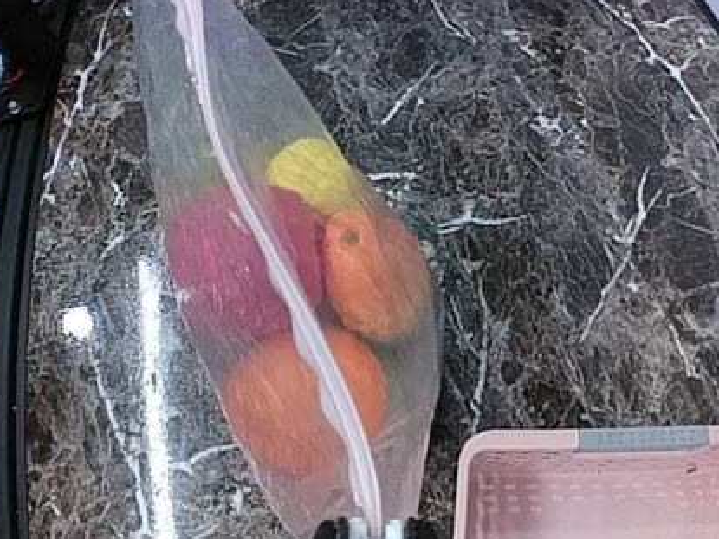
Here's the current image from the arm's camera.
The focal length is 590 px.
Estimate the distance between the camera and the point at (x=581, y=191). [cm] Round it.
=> The camera is separated from the point at (x=581, y=191) by 45 cm.
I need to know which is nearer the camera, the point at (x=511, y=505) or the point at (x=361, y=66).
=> For the point at (x=511, y=505) versus the point at (x=361, y=66), closer to the camera is the point at (x=511, y=505).
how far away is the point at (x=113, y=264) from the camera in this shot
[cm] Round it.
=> The z-distance from the camera to the point at (x=113, y=264) is 46 cm.
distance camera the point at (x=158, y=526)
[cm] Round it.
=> The camera is separated from the point at (x=158, y=526) by 37 cm.
